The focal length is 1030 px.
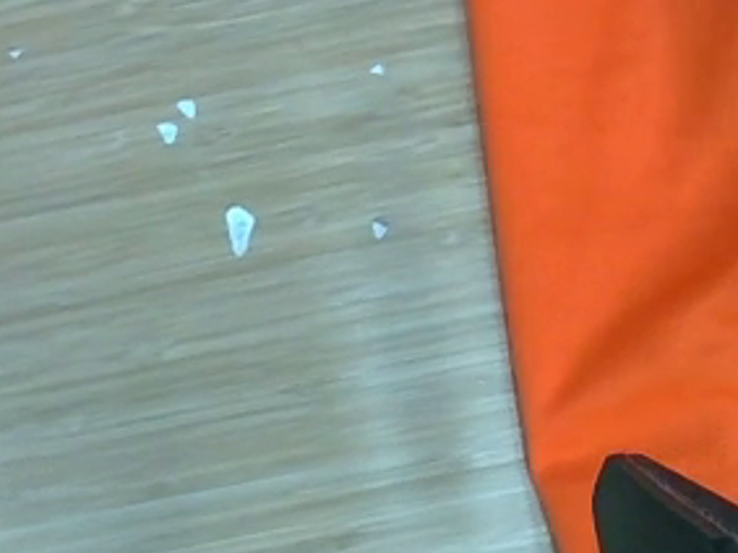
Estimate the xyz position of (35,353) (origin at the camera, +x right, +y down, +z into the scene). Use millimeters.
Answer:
(-112, 26, 339)

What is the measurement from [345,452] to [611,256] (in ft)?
0.355

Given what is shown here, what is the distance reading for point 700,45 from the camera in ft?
1.143

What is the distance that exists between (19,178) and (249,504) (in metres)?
0.135

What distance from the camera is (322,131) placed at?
1.147 ft

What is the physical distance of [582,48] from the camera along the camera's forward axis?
348 mm

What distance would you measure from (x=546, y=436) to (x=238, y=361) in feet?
0.341

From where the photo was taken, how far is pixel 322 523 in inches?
13.19

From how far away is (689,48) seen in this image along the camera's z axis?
13.73 inches

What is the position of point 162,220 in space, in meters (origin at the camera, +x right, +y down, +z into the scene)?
(-0.070, -0.019, 0.345)

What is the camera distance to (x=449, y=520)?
1.103 ft

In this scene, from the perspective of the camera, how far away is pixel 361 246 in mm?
346

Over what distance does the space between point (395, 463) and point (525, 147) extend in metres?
0.113

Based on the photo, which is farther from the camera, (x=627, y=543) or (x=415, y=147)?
(x=415, y=147)

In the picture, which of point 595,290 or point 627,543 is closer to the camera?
point 627,543

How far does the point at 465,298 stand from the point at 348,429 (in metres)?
0.058

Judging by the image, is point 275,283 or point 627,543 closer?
point 627,543

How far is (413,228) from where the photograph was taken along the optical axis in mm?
347

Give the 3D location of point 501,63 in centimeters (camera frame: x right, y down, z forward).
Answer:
(4.4, -7.0, 34.7)

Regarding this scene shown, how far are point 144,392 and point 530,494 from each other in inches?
5.23

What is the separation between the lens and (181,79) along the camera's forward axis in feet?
1.151
